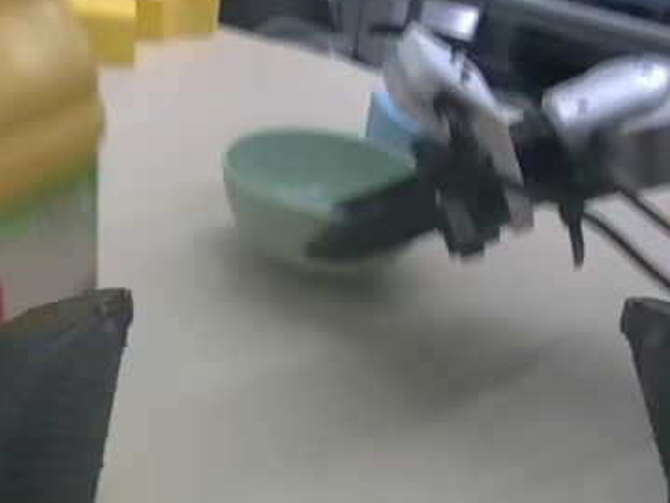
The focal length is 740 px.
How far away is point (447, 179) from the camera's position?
13.84 inches

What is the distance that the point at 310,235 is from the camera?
0.388 m

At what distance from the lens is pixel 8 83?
0.545 feet

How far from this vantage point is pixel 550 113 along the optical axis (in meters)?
0.353

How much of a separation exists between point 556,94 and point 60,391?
1.084 ft

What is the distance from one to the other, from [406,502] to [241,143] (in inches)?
9.38

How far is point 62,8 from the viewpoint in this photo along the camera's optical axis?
185 mm

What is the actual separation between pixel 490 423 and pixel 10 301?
0.247 m

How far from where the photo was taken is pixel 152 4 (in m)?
0.776

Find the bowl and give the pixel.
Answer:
[293, 181]

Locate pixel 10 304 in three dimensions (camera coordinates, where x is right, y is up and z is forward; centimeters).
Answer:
(-7.8, -1.3, 17.5)

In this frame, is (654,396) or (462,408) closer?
(654,396)

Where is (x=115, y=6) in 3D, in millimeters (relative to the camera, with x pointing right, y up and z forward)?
(-213, 238, 716)

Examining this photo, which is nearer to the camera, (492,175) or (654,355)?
(654,355)

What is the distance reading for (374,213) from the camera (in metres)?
0.373

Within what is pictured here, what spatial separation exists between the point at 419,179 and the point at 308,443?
0.450ft

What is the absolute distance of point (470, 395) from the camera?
1.218 feet
